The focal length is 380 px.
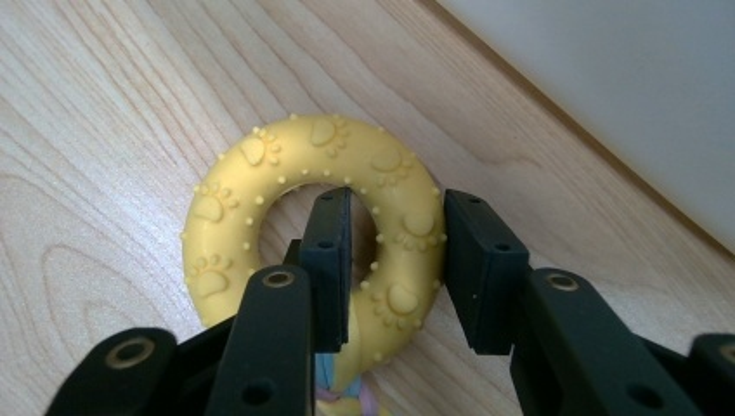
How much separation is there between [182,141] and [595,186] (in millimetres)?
130

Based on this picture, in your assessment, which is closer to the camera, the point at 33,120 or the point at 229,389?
the point at 229,389

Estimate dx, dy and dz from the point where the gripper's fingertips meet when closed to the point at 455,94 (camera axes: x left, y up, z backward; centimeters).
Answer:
(-2.0, 4.4, -1.1)

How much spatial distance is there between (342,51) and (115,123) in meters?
0.076

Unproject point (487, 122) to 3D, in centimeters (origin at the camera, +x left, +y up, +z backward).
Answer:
(-3.9, 2.8, -12.1)

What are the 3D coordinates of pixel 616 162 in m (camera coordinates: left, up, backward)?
(-0.080, 0.015, -0.119)

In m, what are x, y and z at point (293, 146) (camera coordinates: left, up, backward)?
(0.018, 0.016, -0.095)

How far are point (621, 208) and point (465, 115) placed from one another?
5.6cm

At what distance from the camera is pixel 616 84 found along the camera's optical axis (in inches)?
3.59

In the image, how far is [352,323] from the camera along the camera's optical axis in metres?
0.079

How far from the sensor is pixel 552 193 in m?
0.117

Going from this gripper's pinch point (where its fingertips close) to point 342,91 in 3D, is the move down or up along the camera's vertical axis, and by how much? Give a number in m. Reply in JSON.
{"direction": "up", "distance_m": 0.044}

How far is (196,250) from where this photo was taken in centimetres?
8.6

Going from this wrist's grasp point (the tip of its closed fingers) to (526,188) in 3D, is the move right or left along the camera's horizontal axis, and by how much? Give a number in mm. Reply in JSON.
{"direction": "right", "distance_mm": 41}

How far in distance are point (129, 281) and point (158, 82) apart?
6.4 centimetres

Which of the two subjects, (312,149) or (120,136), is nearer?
(312,149)

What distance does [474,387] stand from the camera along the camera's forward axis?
106 millimetres

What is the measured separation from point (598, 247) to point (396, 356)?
0.229ft

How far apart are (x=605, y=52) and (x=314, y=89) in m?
0.081

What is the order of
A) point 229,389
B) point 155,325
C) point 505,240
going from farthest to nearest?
1. point 155,325
2. point 505,240
3. point 229,389

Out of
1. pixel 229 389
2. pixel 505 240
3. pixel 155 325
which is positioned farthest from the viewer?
pixel 155 325

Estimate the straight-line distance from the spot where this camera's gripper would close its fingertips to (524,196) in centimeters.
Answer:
4.1

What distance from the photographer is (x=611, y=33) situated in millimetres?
84

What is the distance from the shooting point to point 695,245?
0.115 metres

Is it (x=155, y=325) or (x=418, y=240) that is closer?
(x=418, y=240)

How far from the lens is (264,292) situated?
2.51 inches

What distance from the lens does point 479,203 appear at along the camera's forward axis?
0.289ft
